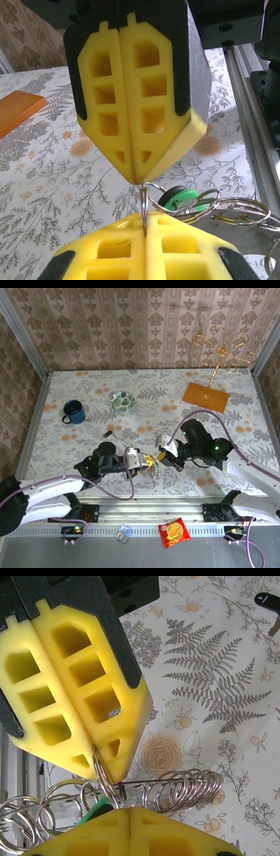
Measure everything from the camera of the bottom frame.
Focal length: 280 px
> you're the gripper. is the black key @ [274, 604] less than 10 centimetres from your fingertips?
No
